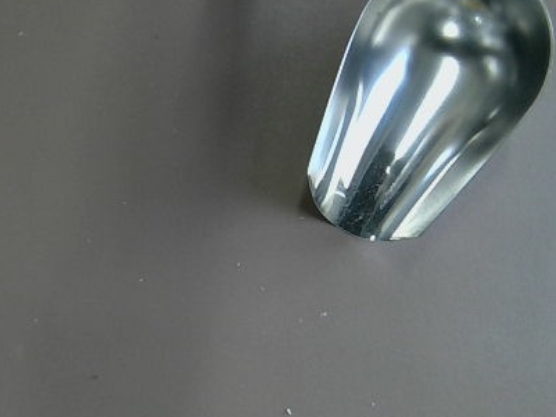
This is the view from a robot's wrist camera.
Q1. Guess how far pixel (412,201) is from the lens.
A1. About 34.2 centimeters

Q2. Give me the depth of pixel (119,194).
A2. About 35.2 centimeters

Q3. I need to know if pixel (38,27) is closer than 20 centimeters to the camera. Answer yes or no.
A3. No

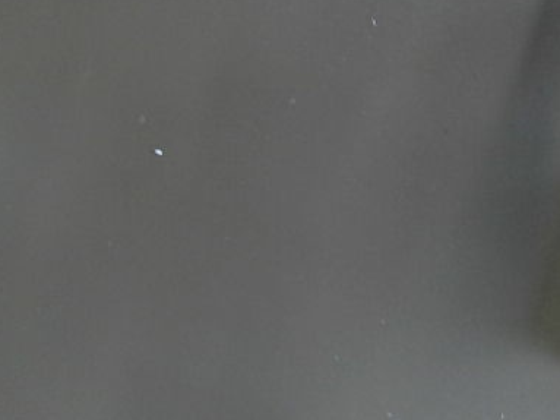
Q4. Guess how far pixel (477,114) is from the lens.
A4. About 33.4 centimeters

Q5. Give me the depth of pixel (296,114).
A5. About 33.8 centimeters

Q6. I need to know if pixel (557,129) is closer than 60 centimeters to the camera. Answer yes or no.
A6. Yes

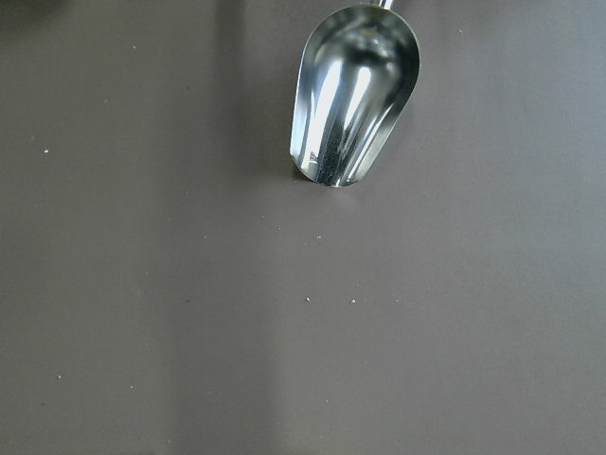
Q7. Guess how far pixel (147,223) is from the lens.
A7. About 39.5 centimeters

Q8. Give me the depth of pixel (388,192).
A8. About 39.0 centimeters

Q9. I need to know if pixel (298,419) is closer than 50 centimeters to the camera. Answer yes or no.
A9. Yes

